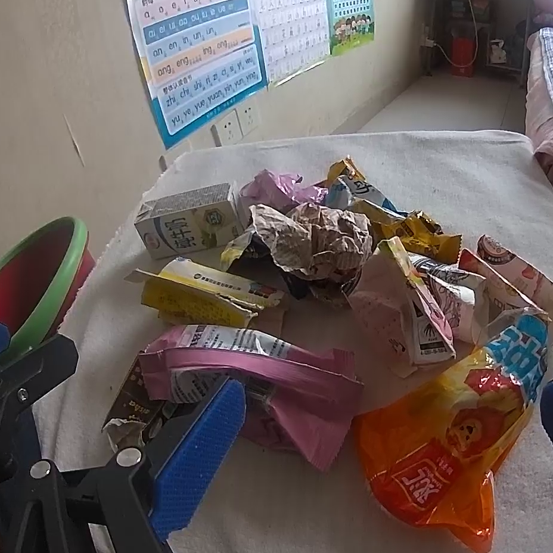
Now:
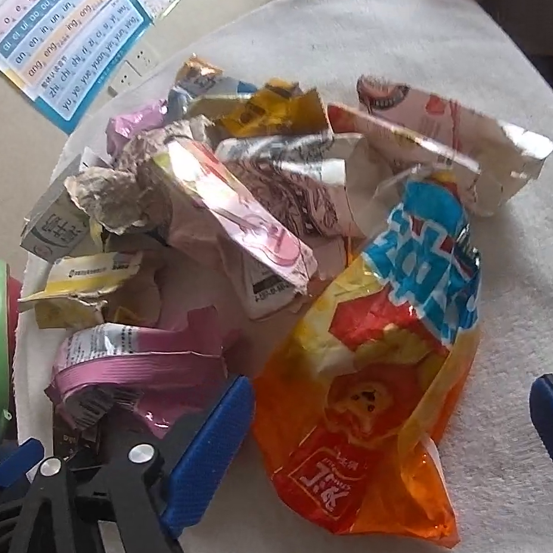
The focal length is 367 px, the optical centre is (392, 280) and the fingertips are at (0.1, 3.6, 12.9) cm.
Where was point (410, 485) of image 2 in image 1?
[480, 493]
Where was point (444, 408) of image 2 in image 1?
[502, 453]
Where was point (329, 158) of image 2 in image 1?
[462, 285]
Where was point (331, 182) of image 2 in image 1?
[466, 301]
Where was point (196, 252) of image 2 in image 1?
[370, 311]
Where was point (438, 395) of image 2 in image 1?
[510, 438]
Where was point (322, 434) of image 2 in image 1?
[428, 450]
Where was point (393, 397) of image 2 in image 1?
[483, 434]
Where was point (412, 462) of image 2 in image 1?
[482, 479]
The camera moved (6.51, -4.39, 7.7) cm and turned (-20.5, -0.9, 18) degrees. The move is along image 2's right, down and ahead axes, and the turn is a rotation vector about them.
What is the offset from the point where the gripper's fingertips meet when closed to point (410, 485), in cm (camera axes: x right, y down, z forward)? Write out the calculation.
Same point in image 1: (480, 493)
Lens distortion: significant, but it mostly cancels in the depth
Without the rotation = (480, 493) rotated by (20.5, 0.9, -18) degrees = (512, 312)
Disparity in y = 312 − 485 = -173 px
Pixels from centre = 312 − 280 = 32 px
Depth = (focal length × move down − pixels from centre × move ahead) ÷ disparity = (367 × (-4.39) − 32 × 7.7) ÷ (-173) = (-1611.13 − 246.4) ÷ (-173) = -1857.53 ÷ (-173) = 10.7 cm
Right of the camera ≈ 0.6 cm
Down from the camera ≈ 6.7 cm
From the fingertips = (right, down, depth) − fingertips = (0.6, 6.7, 10.7) − (0.1, 3.6, 12.9) = (0.5, 3.1, -2.2) cm
Would closing now pinch that exact spot? no
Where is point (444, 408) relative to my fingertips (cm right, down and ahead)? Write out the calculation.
Same point in image 1: (502, 453)
Lens distortion: too large to triangulate
Depth ≈ 12.9 cm
Right of the camera ≈ 1.9 cm
Down from the camera ≈ 4.7 cm
From the fingertips = (right, down, depth) − fingertips = (1.9, 4.7, 12.9) − (0.1, 3.6, 12.9) = (1.8, 1.1, 0.0) cm
Would closing now pinch that exact spot? maybe
